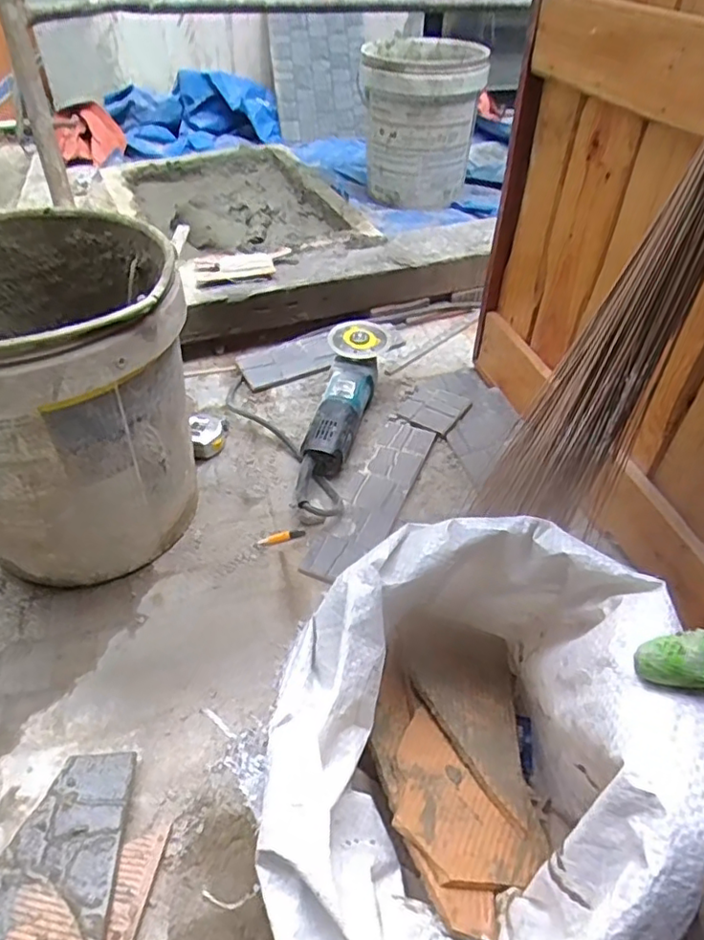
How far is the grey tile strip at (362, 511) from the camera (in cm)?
80.2
